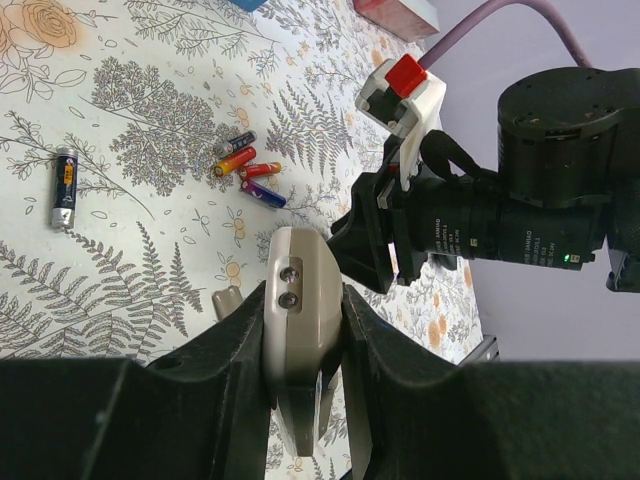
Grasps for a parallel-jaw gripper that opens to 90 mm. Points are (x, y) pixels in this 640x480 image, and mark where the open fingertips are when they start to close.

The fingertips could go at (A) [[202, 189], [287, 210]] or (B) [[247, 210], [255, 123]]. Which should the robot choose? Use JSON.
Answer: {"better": "B", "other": "slips"}

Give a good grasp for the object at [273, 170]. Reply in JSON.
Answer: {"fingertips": [[200, 155], [284, 178]]}

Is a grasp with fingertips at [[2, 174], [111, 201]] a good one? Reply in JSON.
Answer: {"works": true}

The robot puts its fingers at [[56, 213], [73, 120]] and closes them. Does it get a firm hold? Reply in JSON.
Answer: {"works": false, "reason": "finger_hits_object"}

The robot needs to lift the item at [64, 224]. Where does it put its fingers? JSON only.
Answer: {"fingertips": [[25, 180], [94, 196]]}

